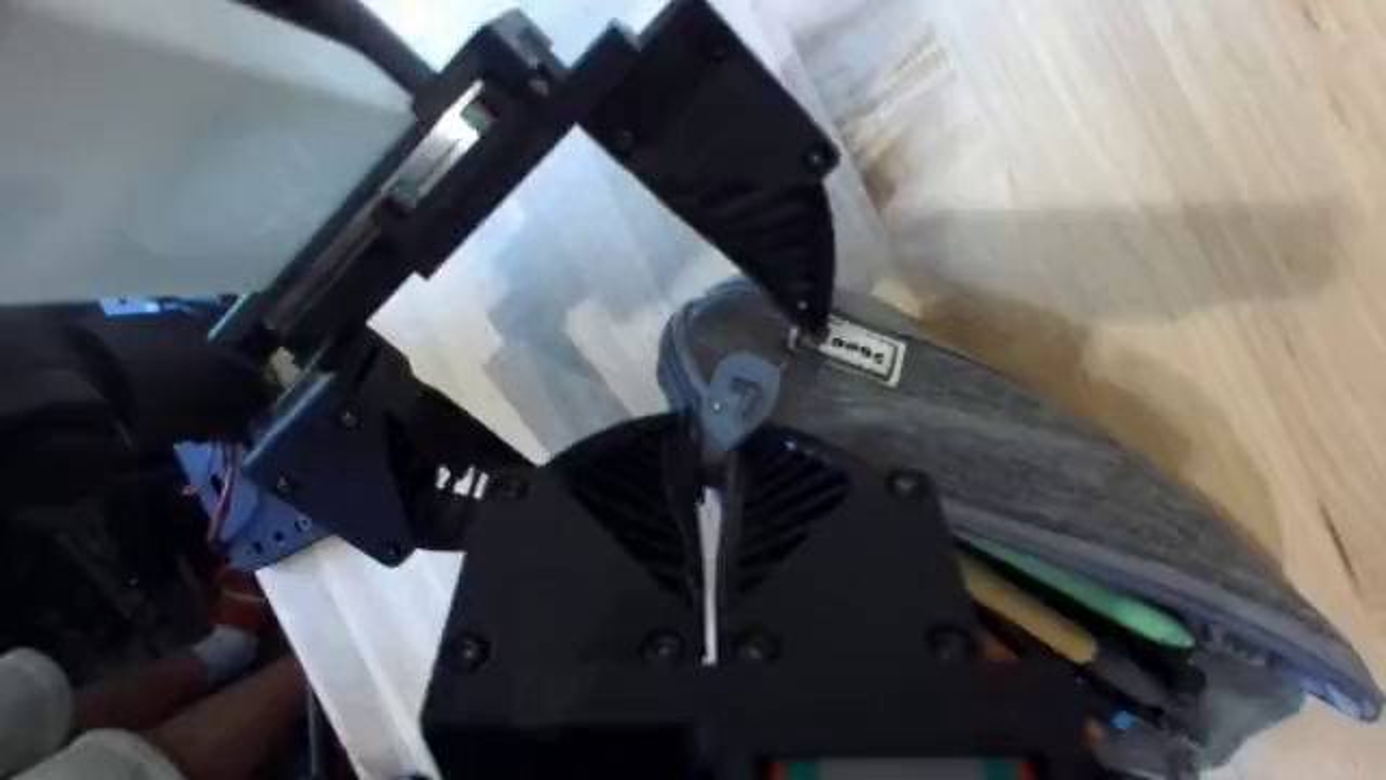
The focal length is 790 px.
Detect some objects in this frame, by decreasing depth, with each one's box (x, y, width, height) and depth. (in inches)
1. yellow pencil: [957, 550, 141, 115]; 9.6 in
2. green pen: [968, 537, 227, 111]; 8.9 in
3. gray pencil case: [658, 280, 724, 498]; 8.7 in

